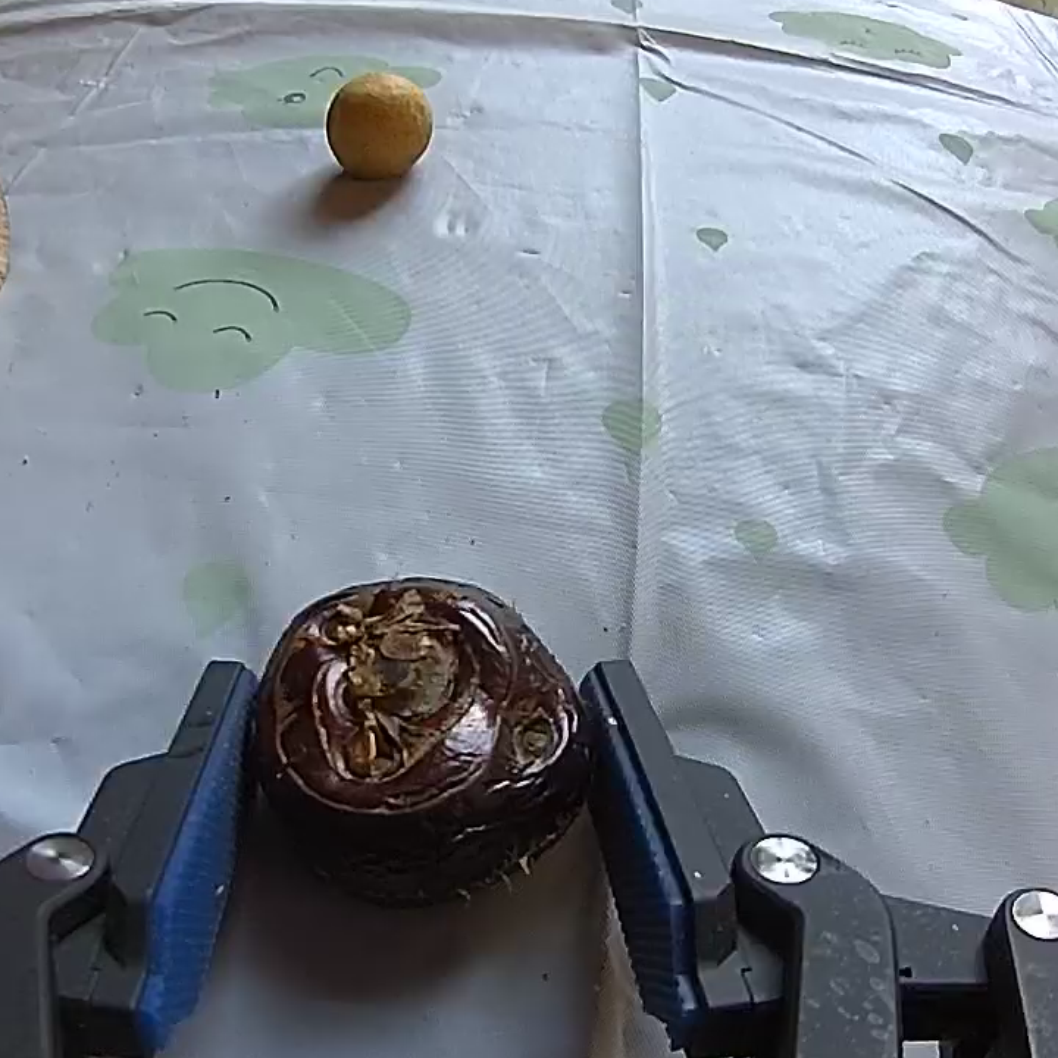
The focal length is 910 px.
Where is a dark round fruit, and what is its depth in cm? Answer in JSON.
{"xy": [425, 750], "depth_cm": 9.9}
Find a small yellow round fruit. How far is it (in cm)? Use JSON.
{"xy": [376, 125], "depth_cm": 20.3}
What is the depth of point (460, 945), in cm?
10.1
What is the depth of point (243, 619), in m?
0.136
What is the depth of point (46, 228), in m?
0.210
